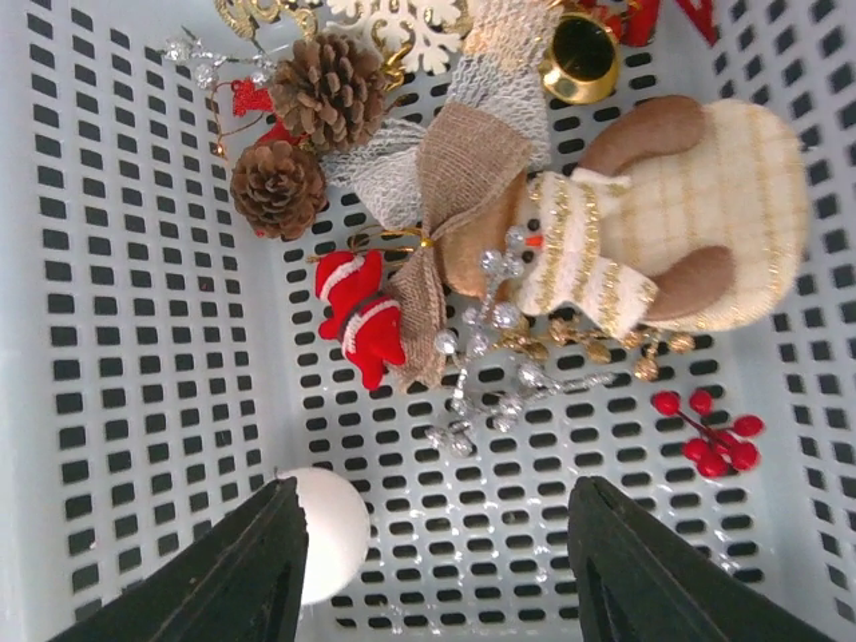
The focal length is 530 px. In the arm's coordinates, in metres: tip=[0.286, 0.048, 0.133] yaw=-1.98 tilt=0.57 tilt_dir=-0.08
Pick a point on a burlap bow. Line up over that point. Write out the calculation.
Burlap bow: at (471, 154)
Where the gripper would land: (496, 430)
Gap right in the picture ≈ -0.006 m
Gap up in the picture ≈ 0.103 m
Picture right, in the arm's axes = (cos(yaw), sin(yaw)) = (cos(-1.98), sin(-1.98)) = (-0.398, -0.917)
Picture up, in the arm's axes = (-sin(yaw), cos(yaw)) = (0.917, -0.398)
Move = gap right · picture right + gap up · picture up = -0.006 · (-0.398, -0.917) + 0.103 · (0.917, -0.398) = (0.097, -0.035) m
Goal = tip + move = (0.286, 0.048) + (0.097, -0.035) = (0.383, 0.013) m
Distance to move = √(0.097² + (-0.035)²) = 0.103 m
Already lined up (within 0.02 m)? 0.103 ≥ 0.02, so no
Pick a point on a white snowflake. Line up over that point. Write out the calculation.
White snowflake: at (423, 23)
Where the gripper would land: (496, 430)
Gap right in the picture ≈ -0.025 m
Gap up in the picture ≈ 0.164 m
Picture right, in the arm's axes = (cos(yaw), sin(yaw)) = (cos(-1.98), sin(-1.98)) = (-0.398, -0.917)
Picture up, in the arm's axes = (-sin(yaw), cos(yaw)) = (0.917, -0.398)
Move = gap right · picture right + gap up · picture up = -0.025 · (-0.398, -0.917) + 0.164 · (0.917, -0.398) = (0.160, -0.042) m
Goal = tip + move = (0.286, 0.048) + (0.160, -0.042) = (0.446, 0.006) m
Distance to move = √(0.160² + (-0.042)²) = 0.165 m
Already lined up (within 0.02 m)? 0.165 ≥ 0.02, so no
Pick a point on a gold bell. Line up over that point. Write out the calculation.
Gold bell: at (581, 66)
Where the gripper would land: (496, 430)
Gap right in the picture ≈ 0.036 m
Gap up in the picture ≈ 0.139 m
Picture right, in the arm's axes = (cos(yaw), sin(yaw)) = (cos(-1.98), sin(-1.98)) = (-0.398, -0.917)
Picture up, in the arm's axes = (-sin(yaw), cos(yaw)) = (0.917, -0.398)
Move = gap right · picture right + gap up · picture up = 0.036 · (-0.398, -0.917) + 0.139 · (0.917, -0.398) = (0.113, -0.088) m
Goal = tip + move = (0.286, 0.048) + (0.113, -0.088) = (0.399, -0.040) m
Distance to move = √(0.113² + (-0.088)²) = 0.143 m
Already lined up (within 0.02 m)? 0.143 ≥ 0.02, so no
